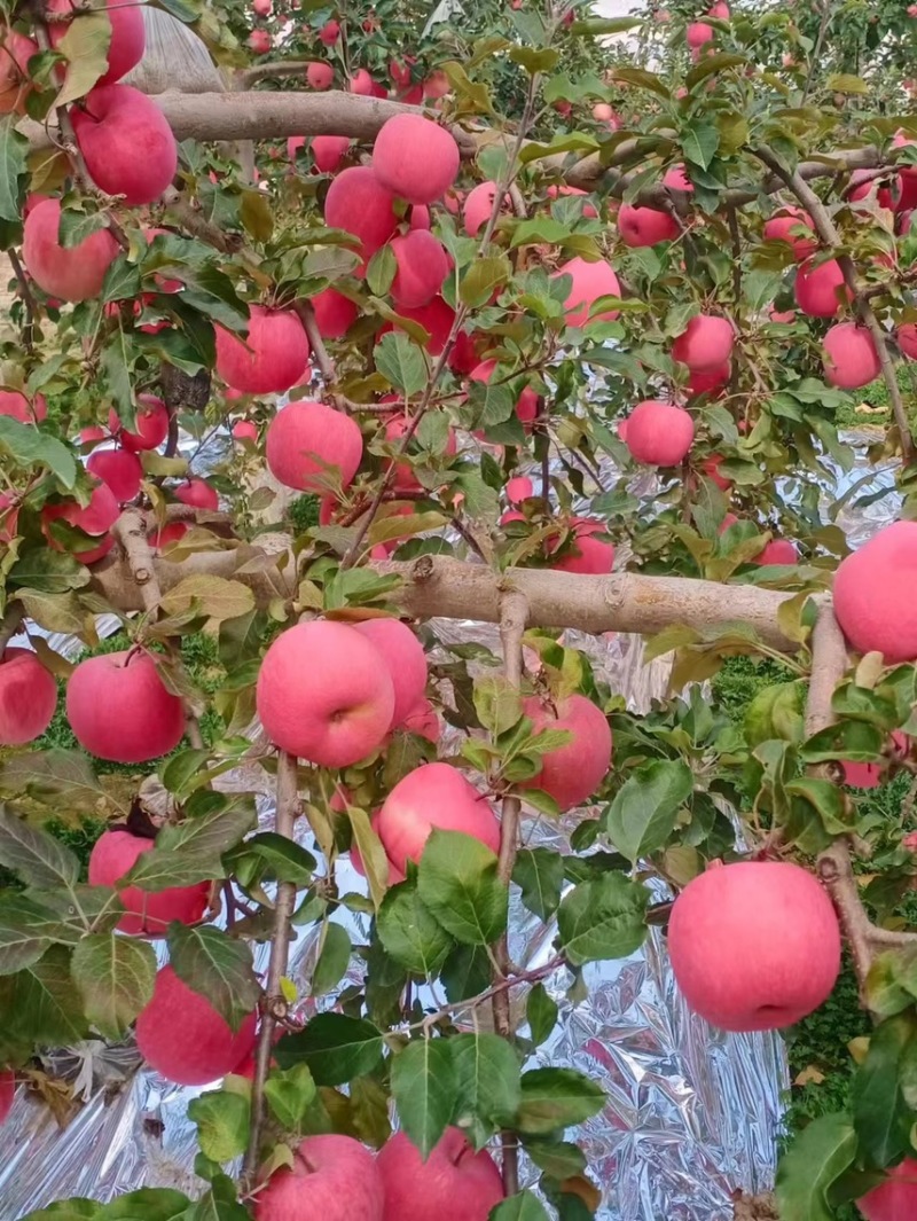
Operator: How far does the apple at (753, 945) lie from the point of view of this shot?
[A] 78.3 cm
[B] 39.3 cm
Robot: [A]
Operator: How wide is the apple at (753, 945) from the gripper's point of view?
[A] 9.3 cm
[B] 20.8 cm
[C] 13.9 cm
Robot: [A]
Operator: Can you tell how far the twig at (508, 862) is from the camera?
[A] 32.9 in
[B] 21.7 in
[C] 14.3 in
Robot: [A]
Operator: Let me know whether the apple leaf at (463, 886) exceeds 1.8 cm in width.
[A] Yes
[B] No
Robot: [A]
